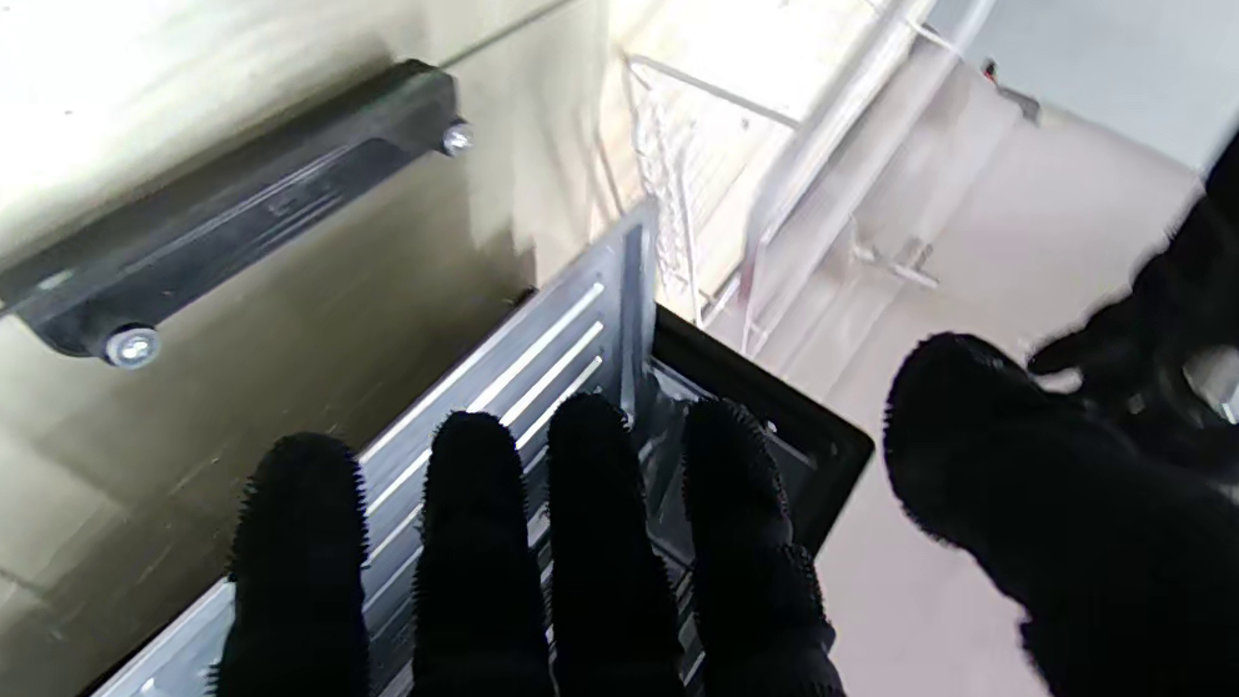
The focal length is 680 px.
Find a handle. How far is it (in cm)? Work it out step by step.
Pixel: (231, 214)
Edge pixels: (38, 338), (456, 99)
Span in the image = √((456 − 38)² + (338 − 99)²) = 482 px
Real span ≈ 11.7 cm
Distance = focal length × real span ÷ span in the image = 680 × 11.7 ÷ 482 = 16.5 cm
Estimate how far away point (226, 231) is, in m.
0.16
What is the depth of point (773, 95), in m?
0.52
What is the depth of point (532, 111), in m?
0.28
